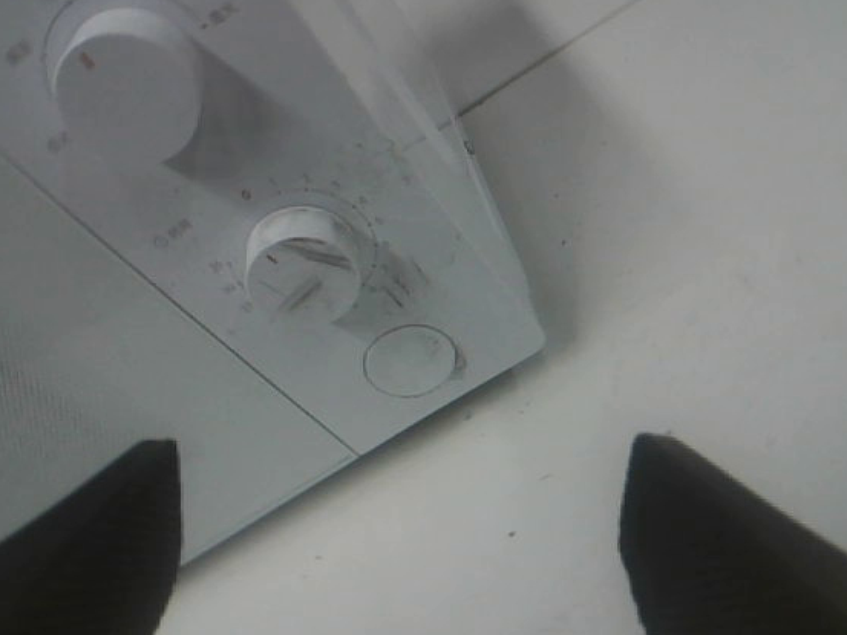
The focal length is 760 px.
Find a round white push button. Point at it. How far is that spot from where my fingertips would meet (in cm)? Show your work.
Where the fingertips would meet: pixel (402, 491), depth: about 12.0 cm
Round white push button: pixel (411, 364), depth: about 28.9 cm
Forward = object depth - fingertip depth = 28.9 - 12.0 = 16.9 cm
Right of the fingertips: about 0.4 cm
Down from the fingertips: about -0.4 cm
Straight-line distance = sqrt(forward^2 + right^2 + down^2) = sqrt(16.9^2 + 0.4^2 + (-0.4)^2) = 16.9 cm
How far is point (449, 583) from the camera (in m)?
0.274
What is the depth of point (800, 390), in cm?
24.2
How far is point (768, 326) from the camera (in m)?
0.265
